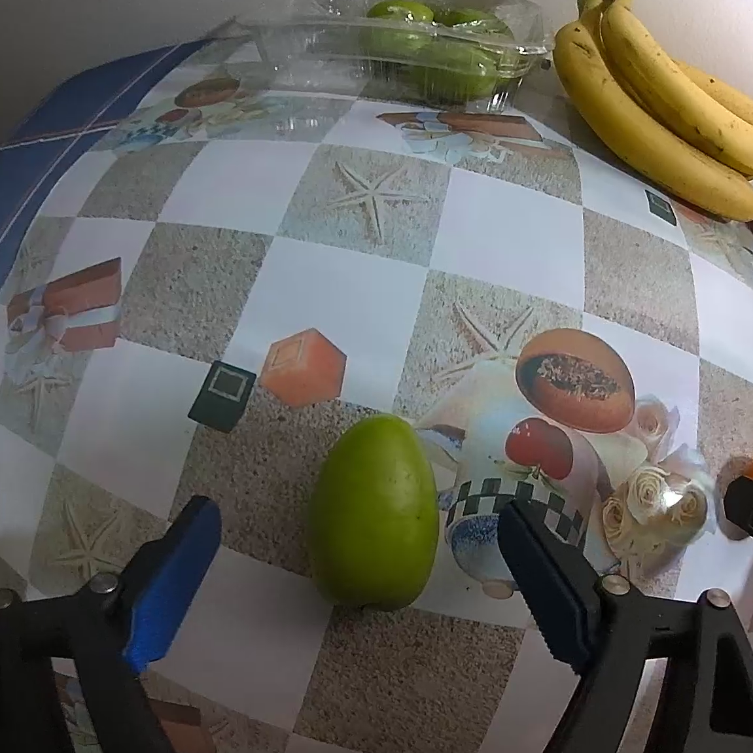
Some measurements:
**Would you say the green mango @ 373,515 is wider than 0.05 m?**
no

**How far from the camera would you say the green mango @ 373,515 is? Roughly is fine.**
0.10 m

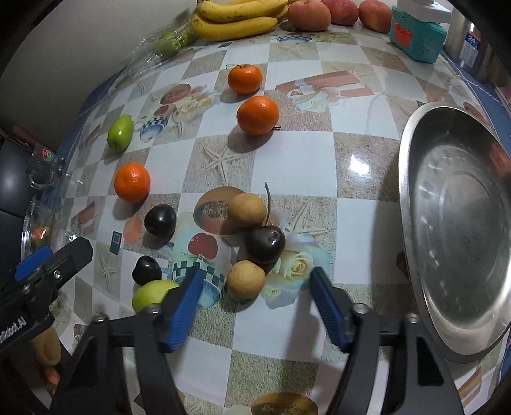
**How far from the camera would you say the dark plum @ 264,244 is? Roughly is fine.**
0.12 m

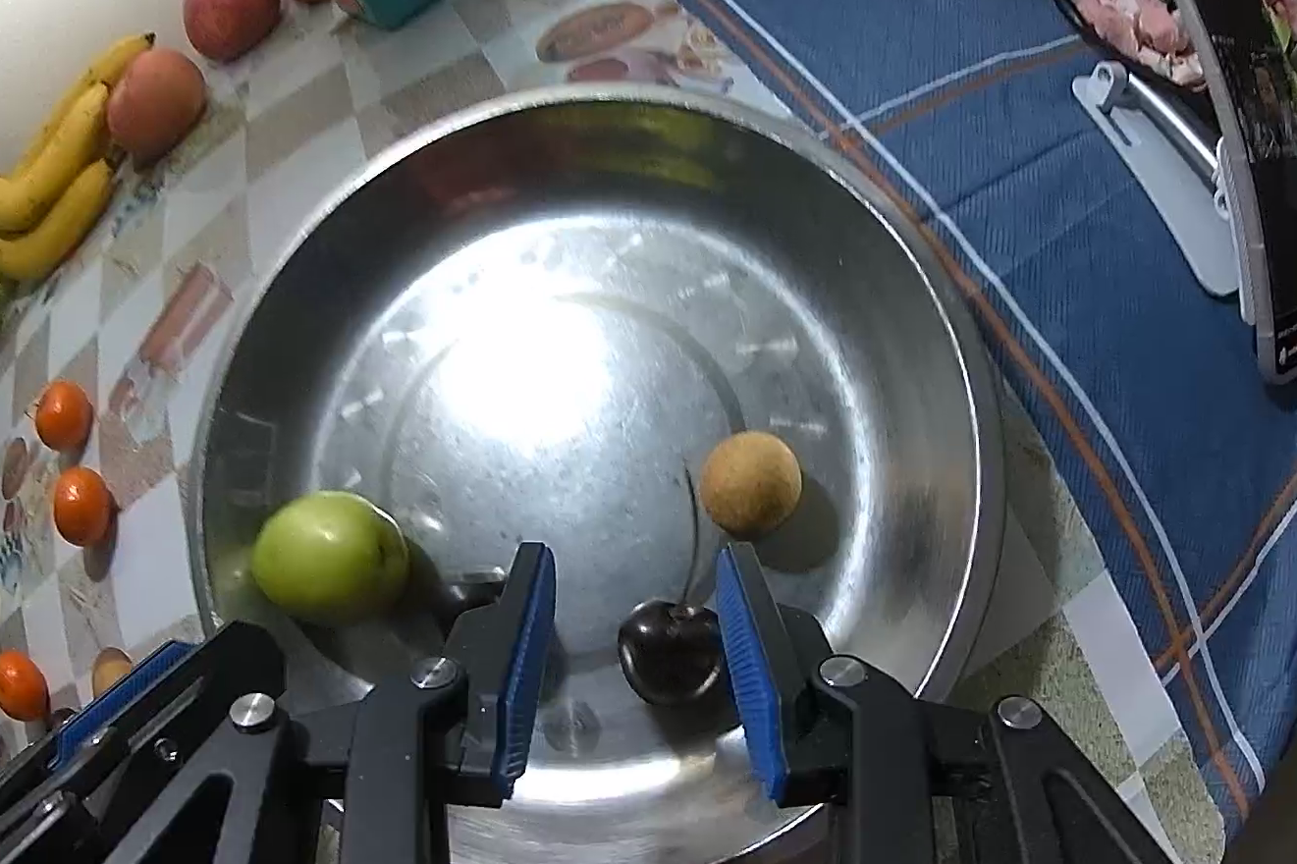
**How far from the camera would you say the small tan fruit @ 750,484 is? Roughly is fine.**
0.14 m

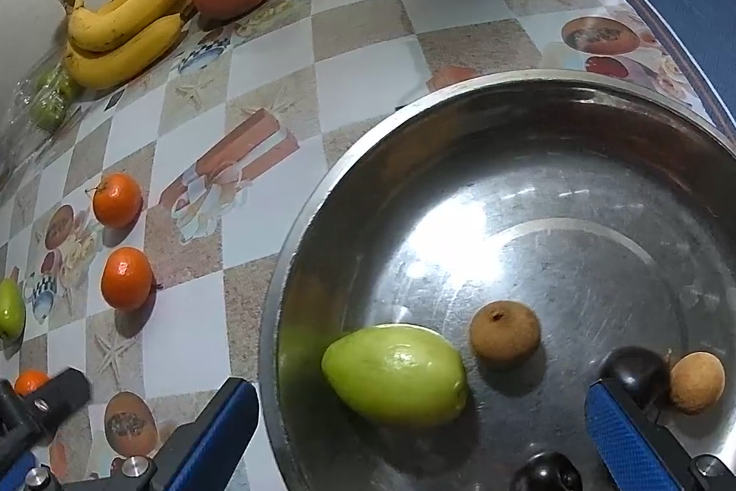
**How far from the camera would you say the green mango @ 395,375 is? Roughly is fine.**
0.13 m

